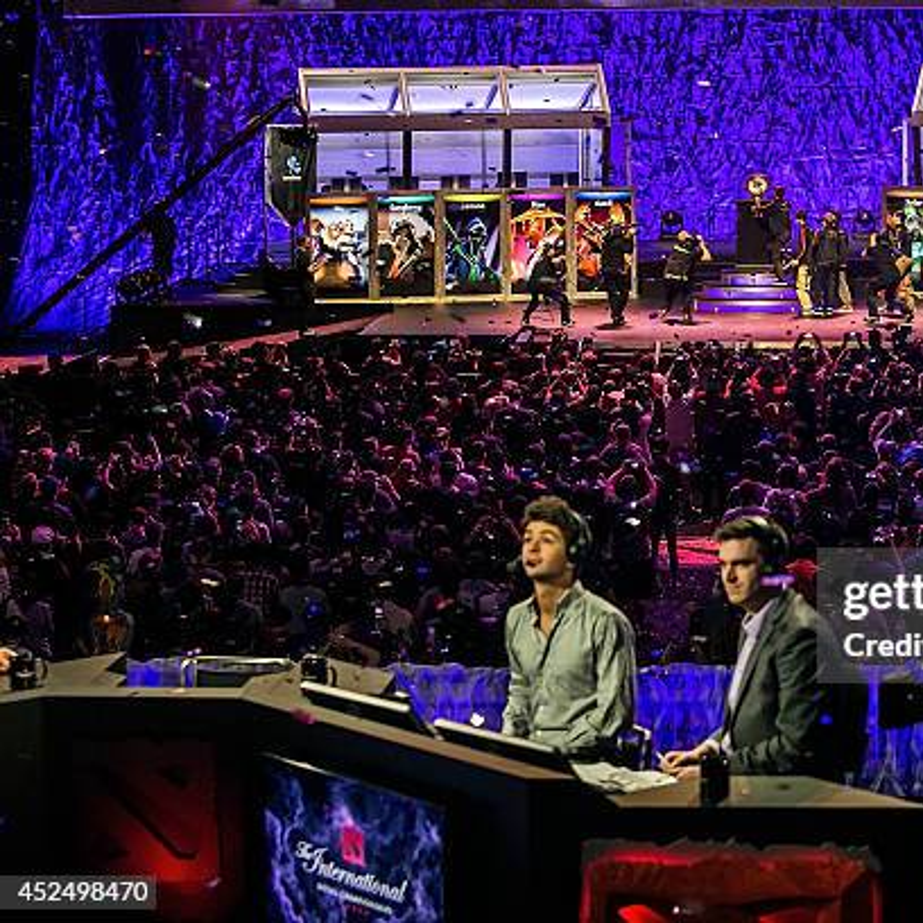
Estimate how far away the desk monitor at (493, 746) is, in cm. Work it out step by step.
Opposite edges: (431, 725), (569, 763)
Physical size ≈ 40.4 cm
Size in pixels = √((569 − 431)² + (763 − 725)²) = 143 px
Focal length ≈ 2040 px
Depth = focal length × physical size / size in pixels = 2040 × 40.4 / 143 = 576.3 cm
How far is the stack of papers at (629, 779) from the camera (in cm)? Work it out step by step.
Opposite edges: (570, 764), (676, 781)
Physical size ≈ 31.3 cm
Size in pixels = √((676 − 570)² + (781 − 764)²) = 107 px
Depth = focal length × physical size / size in pixels = 2040 × 31.3 / 107 = 596.7 cm
